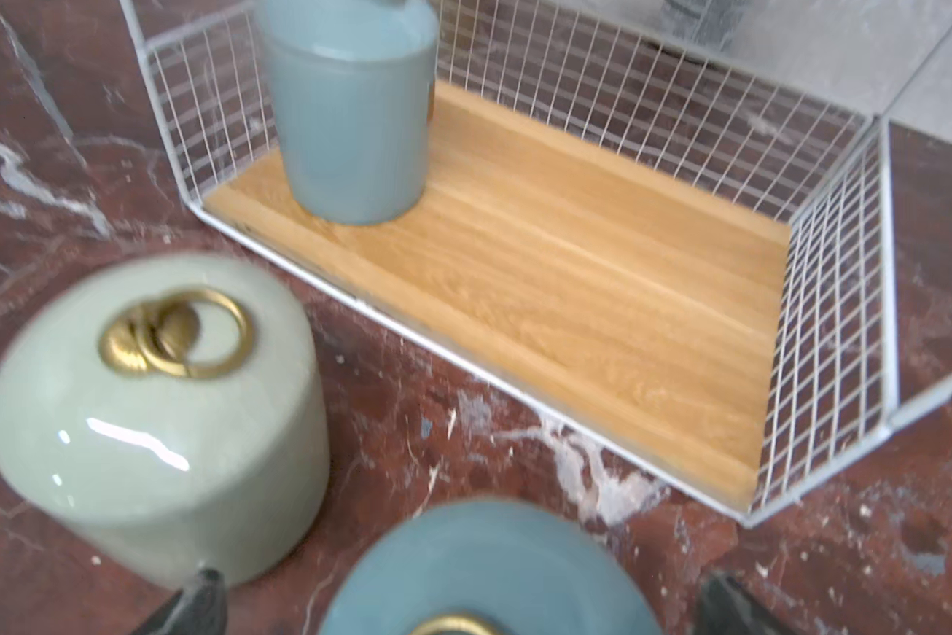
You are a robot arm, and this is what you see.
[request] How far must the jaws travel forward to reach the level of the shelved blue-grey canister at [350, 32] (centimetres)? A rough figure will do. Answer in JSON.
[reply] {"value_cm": 17}
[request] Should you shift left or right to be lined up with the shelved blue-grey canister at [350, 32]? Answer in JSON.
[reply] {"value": "left"}
